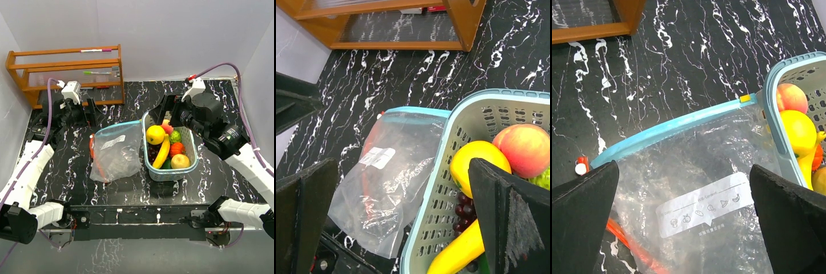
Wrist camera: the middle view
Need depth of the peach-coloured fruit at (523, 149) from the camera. Somewhere near 29.8 centimetres.
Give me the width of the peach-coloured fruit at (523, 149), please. Close to 6.2 centimetres.
